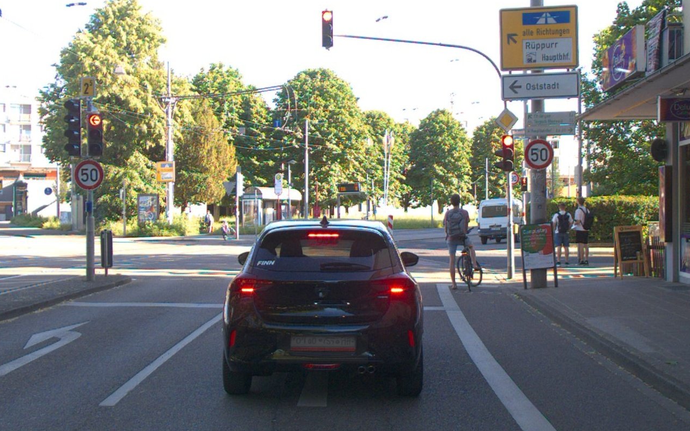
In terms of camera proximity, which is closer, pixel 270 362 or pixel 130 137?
pixel 270 362

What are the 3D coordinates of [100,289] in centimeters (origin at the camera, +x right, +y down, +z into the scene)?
(-455, 131, 1631)

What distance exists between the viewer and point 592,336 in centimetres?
1040

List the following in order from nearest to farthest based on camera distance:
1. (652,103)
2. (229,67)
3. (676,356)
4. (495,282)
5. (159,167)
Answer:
(676,356), (652,103), (495,282), (159,167), (229,67)

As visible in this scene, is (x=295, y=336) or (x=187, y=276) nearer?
(x=295, y=336)

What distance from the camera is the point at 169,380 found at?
792 centimetres

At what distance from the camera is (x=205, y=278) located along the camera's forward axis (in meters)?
19.7

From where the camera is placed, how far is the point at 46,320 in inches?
483

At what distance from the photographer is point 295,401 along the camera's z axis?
6.94m

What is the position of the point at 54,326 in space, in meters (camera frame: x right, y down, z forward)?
(-3.86, 1.41, 11.65)

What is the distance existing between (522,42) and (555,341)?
8.61 meters

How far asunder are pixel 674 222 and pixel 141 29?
161 feet

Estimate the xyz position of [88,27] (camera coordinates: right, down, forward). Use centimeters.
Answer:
(-1777, -1244, 6072)

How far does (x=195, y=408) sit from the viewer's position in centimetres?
687

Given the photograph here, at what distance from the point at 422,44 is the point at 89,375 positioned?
565 inches

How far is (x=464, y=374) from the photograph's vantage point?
332 inches

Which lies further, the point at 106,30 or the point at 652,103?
the point at 106,30

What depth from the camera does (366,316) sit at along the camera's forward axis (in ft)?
22.7

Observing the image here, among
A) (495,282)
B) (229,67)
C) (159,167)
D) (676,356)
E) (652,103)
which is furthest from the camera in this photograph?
(229,67)

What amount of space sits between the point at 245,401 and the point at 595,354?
442cm

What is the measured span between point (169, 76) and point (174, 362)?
48.8 metres

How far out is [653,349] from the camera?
8949 mm

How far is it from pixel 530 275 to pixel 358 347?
15420 mm
